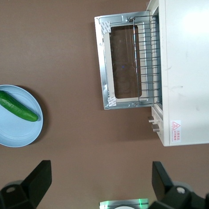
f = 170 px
fingertip plane to the oven near (205, 66):
8.9 inches
fingertip line-up move for the oven near (205, 66):
right by 7.9 inches and up by 4.0 inches
